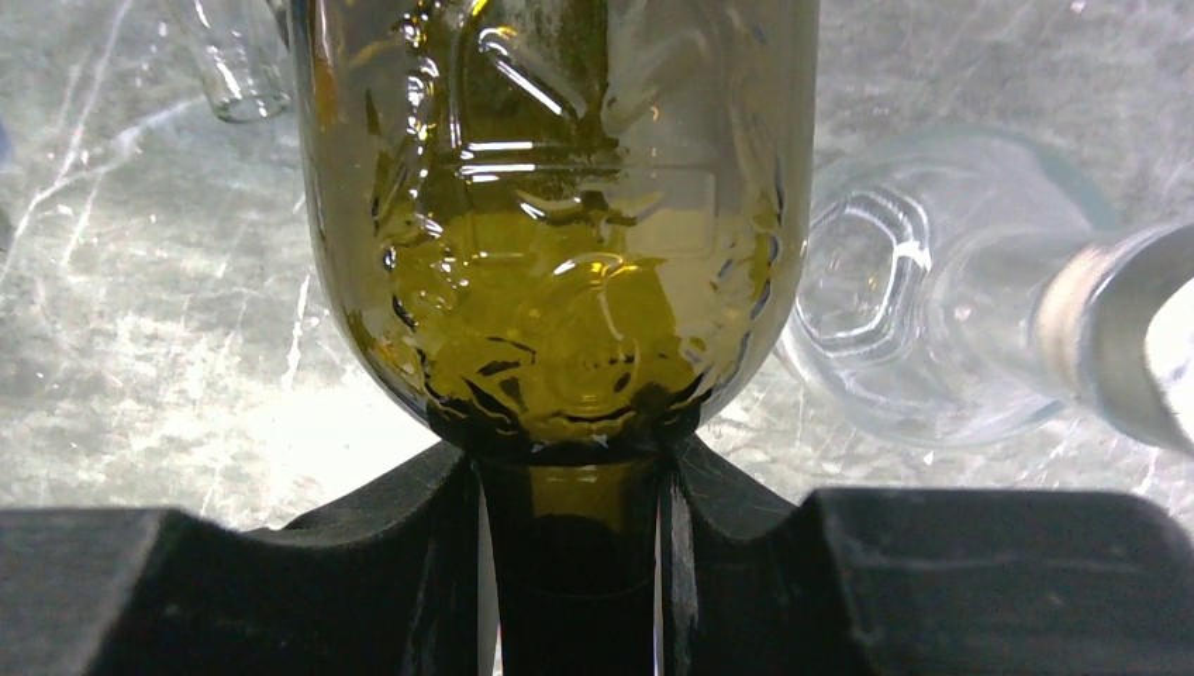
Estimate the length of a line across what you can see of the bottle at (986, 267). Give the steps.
Real size ≈ 15.3 cm
Opposite edges: (981, 442), (991, 128)
Apparent size = √((991 - 981)² + (442 - 128)²) = 314 px
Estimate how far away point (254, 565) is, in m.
0.04
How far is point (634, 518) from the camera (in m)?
0.10
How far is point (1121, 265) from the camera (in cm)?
8.5
